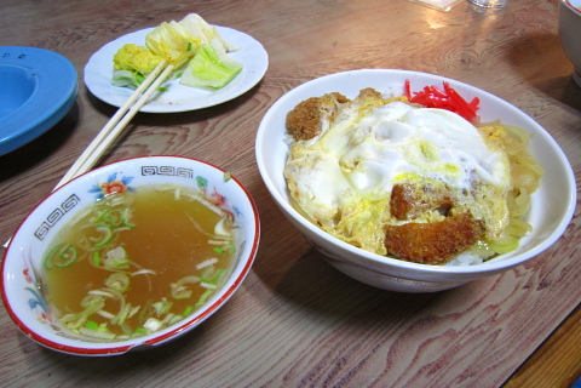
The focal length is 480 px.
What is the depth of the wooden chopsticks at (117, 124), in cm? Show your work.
Edges: (164, 60), (55, 190)
True size ≈ 13.6 cm
Size in pixels = √((164 − 55)² + (190 − 60)²) = 170 px
Distance from the camera = focal length × true size ÷ size in pixels = 480 × 13.6 ÷ 170 = 38.4 cm
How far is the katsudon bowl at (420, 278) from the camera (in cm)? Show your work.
Edges: (260, 176), (575, 178)
True size ≈ 17.7 cm
Size in pixels = √((575 − 260)² + (178 − 176)²) = 315 px
Distance from the camera = focal length × true size ÷ size in pixels = 480 × 17.7 ÷ 315 = 27.0 cm
